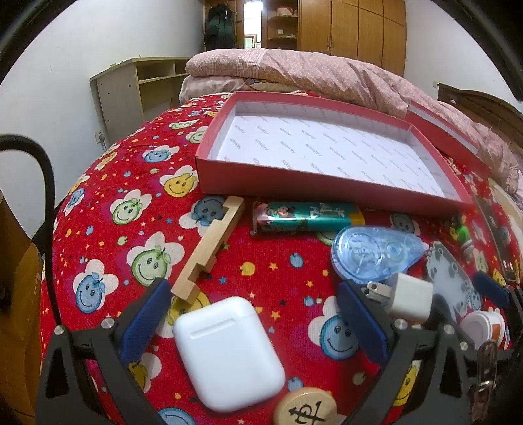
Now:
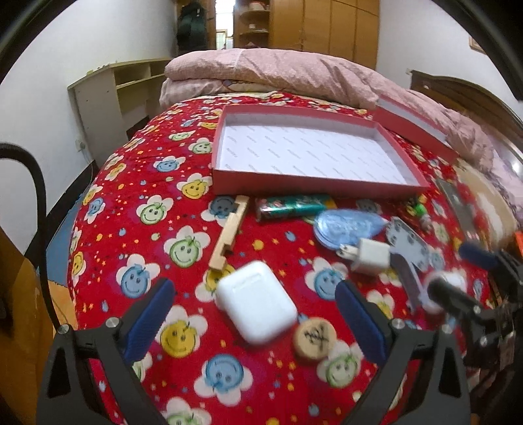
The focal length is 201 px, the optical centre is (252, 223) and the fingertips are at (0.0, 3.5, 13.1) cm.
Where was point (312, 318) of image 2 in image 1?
[308, 387]
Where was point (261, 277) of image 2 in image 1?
[234, 322]
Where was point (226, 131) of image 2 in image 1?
[234, 121]
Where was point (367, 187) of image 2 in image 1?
[404, 197]
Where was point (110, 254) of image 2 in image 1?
[73, 254]
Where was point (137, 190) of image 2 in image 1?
[118, 182]
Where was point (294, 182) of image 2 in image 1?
[308, 181]
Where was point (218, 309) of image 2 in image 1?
[178, 351]
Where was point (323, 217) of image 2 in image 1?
[345, 236]
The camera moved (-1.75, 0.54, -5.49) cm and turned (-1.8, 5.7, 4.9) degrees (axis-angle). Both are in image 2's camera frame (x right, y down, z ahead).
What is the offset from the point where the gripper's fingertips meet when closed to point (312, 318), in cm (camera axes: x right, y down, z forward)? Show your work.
Same point in image 1: (308, 387)
Lens distortion: too large to triangulate
Depth ≈ 13.5 cm
Right of the camera ≈ 4.6 cm
Down from the camera ≈ 7.2 cm
From the fingertips = (right, down, depth) − fingertips = (4.6, 7.2, 13.5) − (0.0, 3.5, 13.1) = (4.6, 3.7, 0.4) cm
Would the fingertips close on that exact spot? no
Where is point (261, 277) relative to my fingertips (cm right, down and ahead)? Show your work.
Same point in image 1: (234, 322)
Lens distortion: too large to triangulate
Depth ≈ 13.6 cm
Right of the camera = (x − centre x) × depth / focal length = (261 − 252) × 13.6 / 201 = 0.6 cm
Down from the camera = (y − centre y) × depth / focal length = (277 − 223) × 13.6 / 201 = 3.7 cm
From the fingertips = (right, down, depth) − fingertips = (0.6, 3.7, 13.6) − (0.0, 3.5, 13.1) = (0.6, 0.2, 0.5) cm
Would the fingertips close on that exact spot? yes
